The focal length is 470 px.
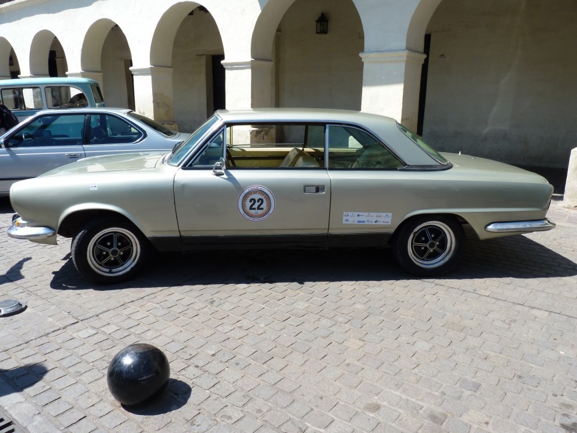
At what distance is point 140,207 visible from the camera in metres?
4.25

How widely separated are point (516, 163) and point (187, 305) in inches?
381

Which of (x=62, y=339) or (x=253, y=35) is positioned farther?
(x=253, y=35)

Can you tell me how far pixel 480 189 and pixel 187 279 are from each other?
9.79ft

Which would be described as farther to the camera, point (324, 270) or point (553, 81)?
point (553, 81)

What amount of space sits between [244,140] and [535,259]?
374cm

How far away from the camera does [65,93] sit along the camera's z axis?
990cm

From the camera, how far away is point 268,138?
5461mm

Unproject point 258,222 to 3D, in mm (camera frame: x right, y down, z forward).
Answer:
(-283, 55, 4363)

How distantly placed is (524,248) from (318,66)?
940cm

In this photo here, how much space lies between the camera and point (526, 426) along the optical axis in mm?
2645

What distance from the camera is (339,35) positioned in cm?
1291

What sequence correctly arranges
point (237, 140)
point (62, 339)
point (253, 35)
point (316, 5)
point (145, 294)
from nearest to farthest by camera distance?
point (62, 339), point (145, 294), point (237, 140), point (253, 35), point (316, 5)

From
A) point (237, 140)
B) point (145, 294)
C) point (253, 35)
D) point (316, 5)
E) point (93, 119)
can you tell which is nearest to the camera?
point (145, 294)

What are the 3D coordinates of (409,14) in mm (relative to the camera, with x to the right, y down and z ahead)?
(2097, -3504, 8070)

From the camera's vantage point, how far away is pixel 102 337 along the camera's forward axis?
139 inches

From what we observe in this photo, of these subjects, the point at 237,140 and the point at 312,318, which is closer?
the point at 312,318

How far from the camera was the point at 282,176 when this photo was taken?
171 inches

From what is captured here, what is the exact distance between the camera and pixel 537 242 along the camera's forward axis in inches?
232

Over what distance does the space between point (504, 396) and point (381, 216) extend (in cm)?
197

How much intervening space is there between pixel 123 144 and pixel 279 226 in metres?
3.68

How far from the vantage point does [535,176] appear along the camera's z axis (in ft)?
15.4

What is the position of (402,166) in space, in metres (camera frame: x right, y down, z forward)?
(1.10, -0.49, 4.51)
